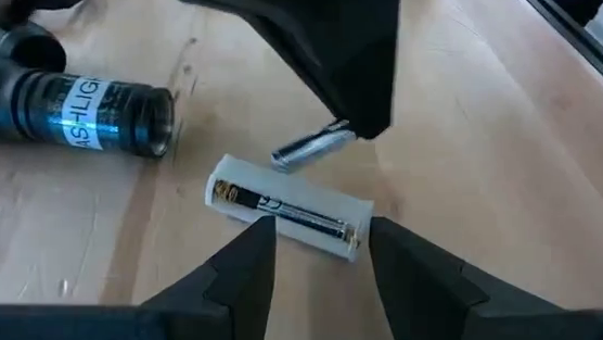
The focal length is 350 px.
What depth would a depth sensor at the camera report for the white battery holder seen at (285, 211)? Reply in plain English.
I'd say 111 mm.

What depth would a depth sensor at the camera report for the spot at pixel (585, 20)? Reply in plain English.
I'd say 442 mm.

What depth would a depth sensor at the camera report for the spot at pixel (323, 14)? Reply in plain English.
I'd say 95 mm.

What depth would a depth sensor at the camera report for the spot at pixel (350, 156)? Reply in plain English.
I'd say 149 mm.

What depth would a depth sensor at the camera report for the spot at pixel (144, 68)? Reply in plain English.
I'd say 177 mm.

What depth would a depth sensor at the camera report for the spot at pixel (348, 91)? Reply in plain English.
I'd say 114 mm.

